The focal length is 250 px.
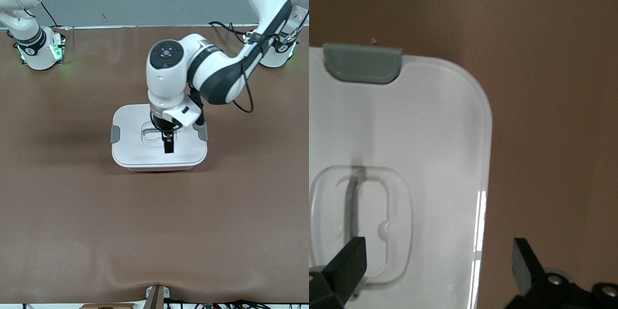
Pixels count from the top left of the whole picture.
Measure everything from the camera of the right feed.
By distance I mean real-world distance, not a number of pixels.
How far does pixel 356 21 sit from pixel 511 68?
0.766 ft

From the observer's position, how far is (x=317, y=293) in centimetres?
9.1

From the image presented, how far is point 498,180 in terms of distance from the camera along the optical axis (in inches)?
15.76

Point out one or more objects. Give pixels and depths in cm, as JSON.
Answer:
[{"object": "recessed handle", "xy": [353, 199], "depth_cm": 22.5}]

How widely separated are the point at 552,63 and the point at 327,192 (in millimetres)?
354

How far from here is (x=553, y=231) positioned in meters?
0.423

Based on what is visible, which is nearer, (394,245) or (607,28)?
(394,245)

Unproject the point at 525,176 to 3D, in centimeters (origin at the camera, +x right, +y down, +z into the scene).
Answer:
(10.0, 3.6, 40.5)

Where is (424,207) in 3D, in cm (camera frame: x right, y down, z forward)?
(-3.7, 5.0, 23.8)

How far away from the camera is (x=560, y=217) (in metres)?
0.422

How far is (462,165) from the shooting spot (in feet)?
0.770

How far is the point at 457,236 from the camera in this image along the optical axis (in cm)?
24.5

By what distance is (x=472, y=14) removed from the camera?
364 millimetres

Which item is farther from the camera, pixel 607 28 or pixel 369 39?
pixel 607 28

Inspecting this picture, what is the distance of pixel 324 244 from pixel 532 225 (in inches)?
12.25

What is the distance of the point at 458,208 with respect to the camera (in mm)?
241

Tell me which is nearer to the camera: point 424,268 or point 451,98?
point 451,98

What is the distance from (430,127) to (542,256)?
32.8cm
